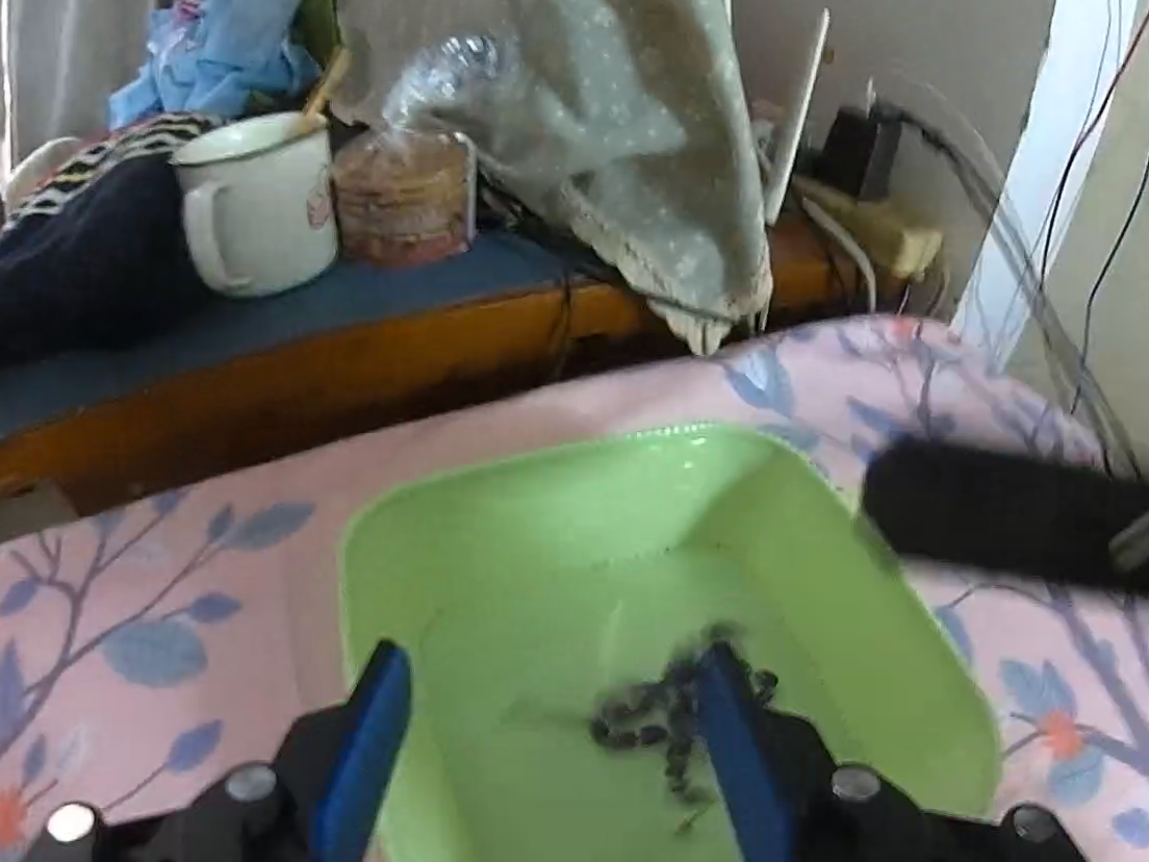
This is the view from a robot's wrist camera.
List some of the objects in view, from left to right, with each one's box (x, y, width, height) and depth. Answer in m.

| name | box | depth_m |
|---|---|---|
| white enamel mug | [172, 112, 166, 186] | 0.273 |
| black power adapter | [797, 106, 105, 96] | 0.374 |

